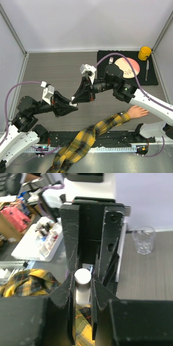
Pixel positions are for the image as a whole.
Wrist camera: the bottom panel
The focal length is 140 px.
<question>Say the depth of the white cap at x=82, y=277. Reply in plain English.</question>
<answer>The estimated depth of the white cap at x=82, y=277 from the camera is 12.7 centimetres.</answer>
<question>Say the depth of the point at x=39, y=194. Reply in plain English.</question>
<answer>The estimated depth of the point at x=39, y=194 from the camera is 45.9 centimetres.</answer>
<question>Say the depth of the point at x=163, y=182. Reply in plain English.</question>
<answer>The estimated depth of the point at x=163, y=182 from the camera is 52.3 centimetres.</answer>
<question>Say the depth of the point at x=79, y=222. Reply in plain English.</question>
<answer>The estimated depth of the point at x=79, y=222 from the camera is 15.8 centimetres.</answer>
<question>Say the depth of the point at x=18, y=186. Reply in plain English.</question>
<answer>The estimated depth of the point at x=18, y=186 from the camera is 50.5 centimetres.</answer>
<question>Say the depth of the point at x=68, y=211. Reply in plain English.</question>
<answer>The estimated depth of the point at x=68, y=211 from the camera is 15.0 centimetres.</answer>
